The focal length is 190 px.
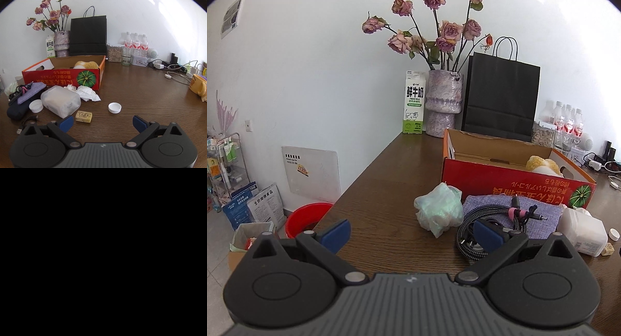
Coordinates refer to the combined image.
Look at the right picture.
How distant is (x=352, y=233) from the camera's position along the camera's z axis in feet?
0.771

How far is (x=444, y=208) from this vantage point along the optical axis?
0.709 ft

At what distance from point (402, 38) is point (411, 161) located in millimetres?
363

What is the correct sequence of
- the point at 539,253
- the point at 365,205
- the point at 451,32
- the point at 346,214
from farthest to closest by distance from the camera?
1. the point at 451,32
2. the point at 365,205
3. the point at 346,214
4. the point at 539,253

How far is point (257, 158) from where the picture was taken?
1070 millimetres

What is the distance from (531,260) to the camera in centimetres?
6.1

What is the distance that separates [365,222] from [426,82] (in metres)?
0.566

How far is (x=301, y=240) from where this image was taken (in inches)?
3.21

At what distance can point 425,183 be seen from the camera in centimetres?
36.8

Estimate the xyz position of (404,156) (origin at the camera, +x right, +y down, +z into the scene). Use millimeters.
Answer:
(-20, -41, 491)

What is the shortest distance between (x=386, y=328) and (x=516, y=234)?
87 millimetres

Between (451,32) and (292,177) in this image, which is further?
(292,177)

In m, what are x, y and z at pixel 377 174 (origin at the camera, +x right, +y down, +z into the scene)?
(-0.072, 0.003, 0.393)

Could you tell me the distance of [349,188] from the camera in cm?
33.2

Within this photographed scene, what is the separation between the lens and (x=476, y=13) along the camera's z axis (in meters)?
0.541

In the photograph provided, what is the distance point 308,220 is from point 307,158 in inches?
13.80

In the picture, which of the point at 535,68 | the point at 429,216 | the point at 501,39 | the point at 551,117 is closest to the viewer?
the point at 429,216

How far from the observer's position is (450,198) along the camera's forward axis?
8.85 inches

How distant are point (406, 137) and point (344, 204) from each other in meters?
0.423

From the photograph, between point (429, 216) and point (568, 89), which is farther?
point (568, 89)

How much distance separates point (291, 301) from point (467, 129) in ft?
2.217

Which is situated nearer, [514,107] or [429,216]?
[429,216]

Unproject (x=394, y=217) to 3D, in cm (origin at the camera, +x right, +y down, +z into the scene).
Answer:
(-2.5, 6.4, 27.2)
